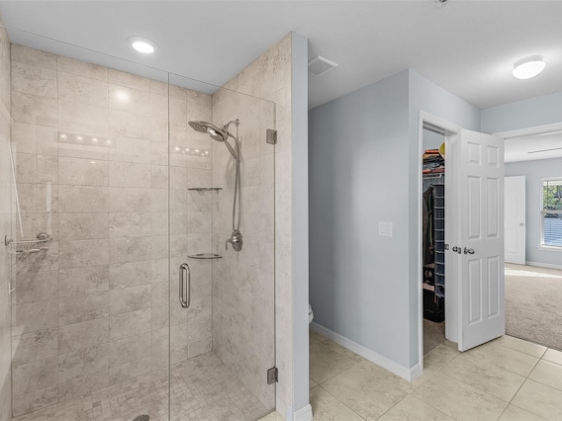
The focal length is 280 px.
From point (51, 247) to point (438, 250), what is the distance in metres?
3.61

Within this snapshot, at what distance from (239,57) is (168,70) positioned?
0.61 m

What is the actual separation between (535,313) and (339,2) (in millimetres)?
4372

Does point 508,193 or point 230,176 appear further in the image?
point 508,193

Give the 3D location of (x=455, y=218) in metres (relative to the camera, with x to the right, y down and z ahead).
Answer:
(1.72, 0.08, 2.78)

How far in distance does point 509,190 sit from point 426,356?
6039mm

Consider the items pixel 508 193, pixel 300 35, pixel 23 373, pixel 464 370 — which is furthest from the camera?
pixel 508 193

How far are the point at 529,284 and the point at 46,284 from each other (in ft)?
21.8

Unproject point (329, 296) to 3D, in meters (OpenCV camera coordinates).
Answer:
(0.52, 0.92, 2.97)

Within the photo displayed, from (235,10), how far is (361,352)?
2.85 m

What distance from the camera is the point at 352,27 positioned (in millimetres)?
1756

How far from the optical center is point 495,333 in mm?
2920

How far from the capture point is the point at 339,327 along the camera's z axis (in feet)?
9.37

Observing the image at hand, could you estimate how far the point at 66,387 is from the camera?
1.54 meters

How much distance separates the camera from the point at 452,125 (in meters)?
2.70

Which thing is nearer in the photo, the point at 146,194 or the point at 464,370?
the point at 146,194

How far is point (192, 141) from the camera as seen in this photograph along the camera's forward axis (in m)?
1.68

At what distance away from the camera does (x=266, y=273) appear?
6.27 feet

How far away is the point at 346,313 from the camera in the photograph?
9.14 ft

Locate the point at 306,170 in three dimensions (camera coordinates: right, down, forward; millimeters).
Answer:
(166, -266, 1864)

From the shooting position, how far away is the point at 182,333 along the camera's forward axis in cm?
171

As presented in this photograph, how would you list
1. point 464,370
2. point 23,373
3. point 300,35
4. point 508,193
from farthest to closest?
1. point 508,193
2. point 464,370
3. point 300,35
4. point 23,373

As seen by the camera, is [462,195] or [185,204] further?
[462,195]
